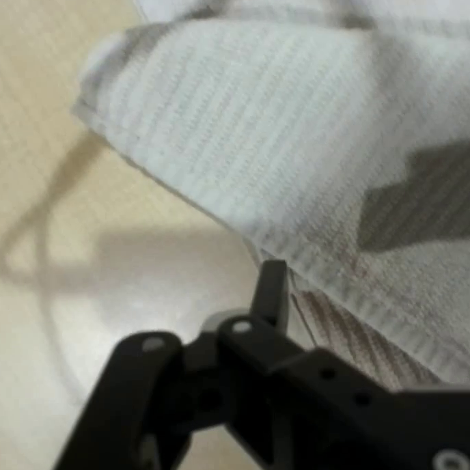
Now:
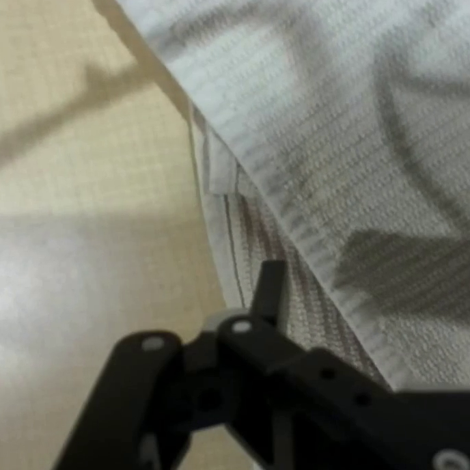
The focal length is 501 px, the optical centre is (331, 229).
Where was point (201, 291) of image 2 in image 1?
hidden
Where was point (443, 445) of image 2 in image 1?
on the gripper
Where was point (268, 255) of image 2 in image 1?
[340, 329]
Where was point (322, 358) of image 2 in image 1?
on the gripper
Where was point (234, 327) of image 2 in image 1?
on the gripper
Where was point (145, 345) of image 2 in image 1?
on the gripper
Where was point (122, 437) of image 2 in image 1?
on the gripper
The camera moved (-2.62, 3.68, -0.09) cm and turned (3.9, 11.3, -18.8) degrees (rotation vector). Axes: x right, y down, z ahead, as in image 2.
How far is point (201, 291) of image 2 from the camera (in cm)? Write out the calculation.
In image 1: hidden, so can't triangulate
Depth by eye ≈ 20.5 cm
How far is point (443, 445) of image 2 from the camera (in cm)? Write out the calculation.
In image 1: it moves with the camera, so can't triangulate
Depth by eye ≈ 7.3 cm
